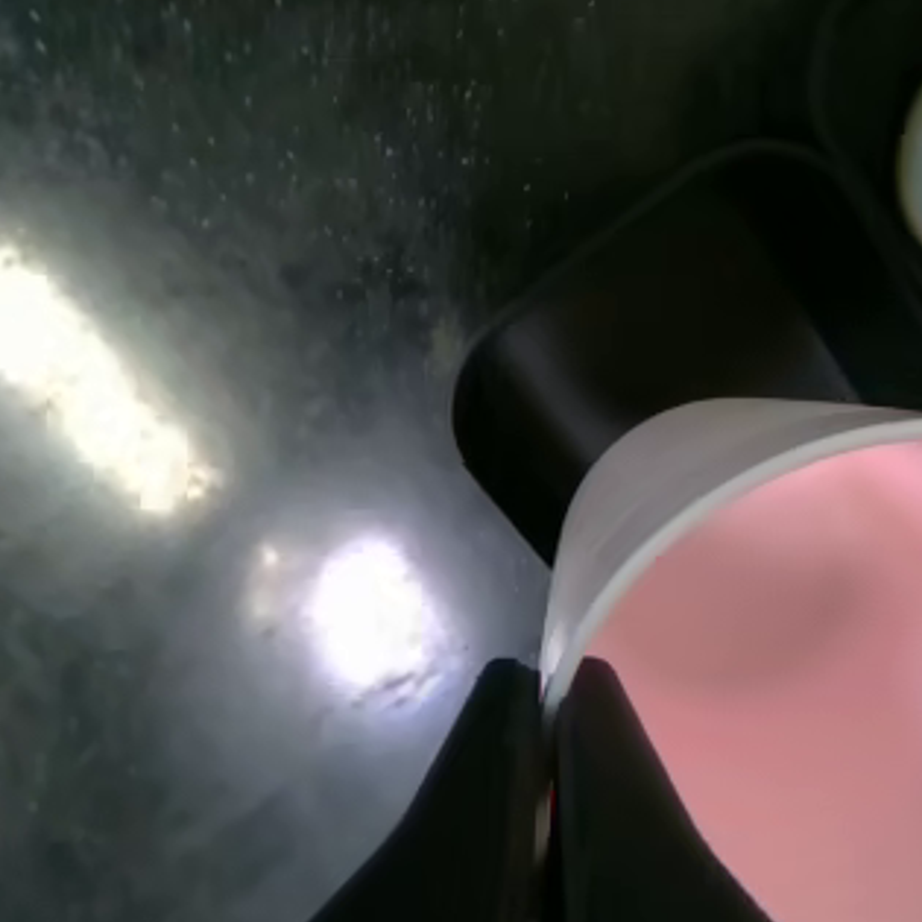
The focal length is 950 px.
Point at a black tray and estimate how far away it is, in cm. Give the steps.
Pixel: (727, 297)
Edges: (455, 419), (897, 264)
Apparent size = √((897 − 455)² + (419 − 264)²) = 468 px
Actual size ≈ 10.6 cm
Distance from the camera = focal length × actual size / apparent size = 950 × 10.6 / 468 = 21.5 cm
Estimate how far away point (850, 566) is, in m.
0.159
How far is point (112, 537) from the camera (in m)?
0.220
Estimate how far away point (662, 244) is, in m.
0.222
